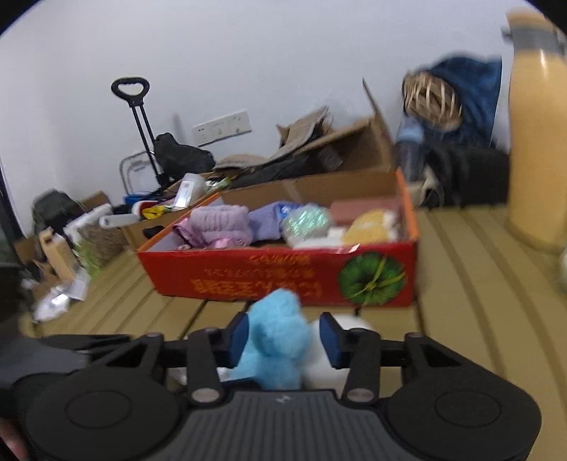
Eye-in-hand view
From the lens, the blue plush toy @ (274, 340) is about 15.6 centimeters away.
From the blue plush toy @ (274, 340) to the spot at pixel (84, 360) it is 12.1 centimeters.
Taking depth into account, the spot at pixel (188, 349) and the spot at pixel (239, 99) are 100.9 centimeters apart.
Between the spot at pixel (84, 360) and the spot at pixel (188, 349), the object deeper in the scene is the spot at pixel (84, 360).
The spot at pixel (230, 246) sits 32.1 centimeters from the camera.
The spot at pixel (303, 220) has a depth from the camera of 31.0 centimeters.
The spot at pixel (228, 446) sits 4.0 centimeters from the camera.
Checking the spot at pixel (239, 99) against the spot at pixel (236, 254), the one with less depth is the spot at pixel (236, 254).
